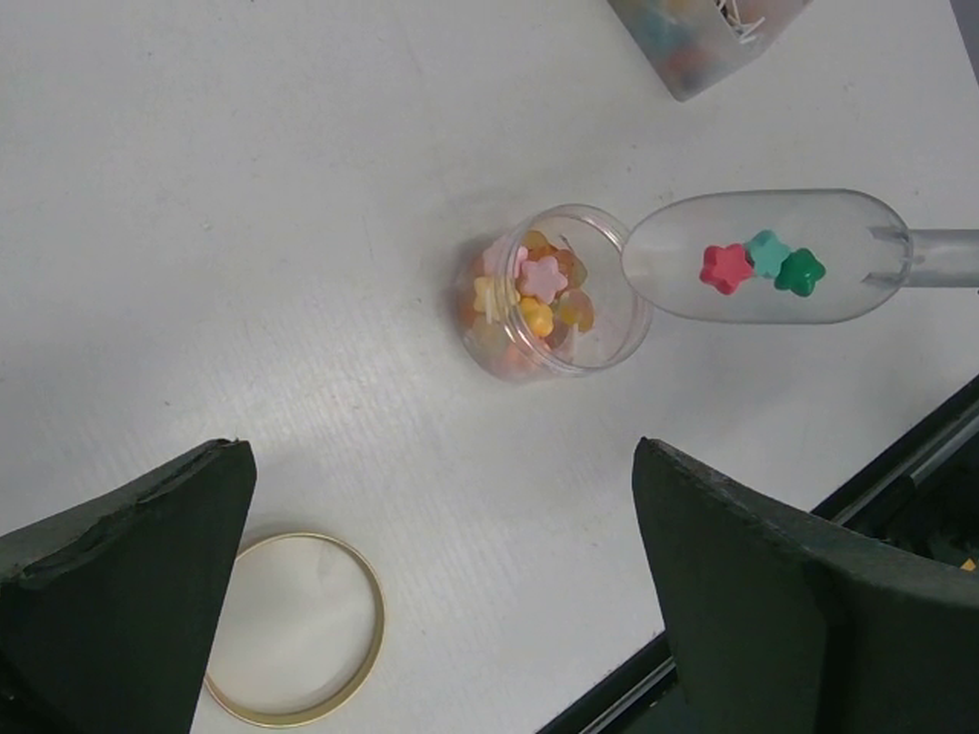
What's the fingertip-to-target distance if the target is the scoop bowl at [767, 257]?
7.7 inches.
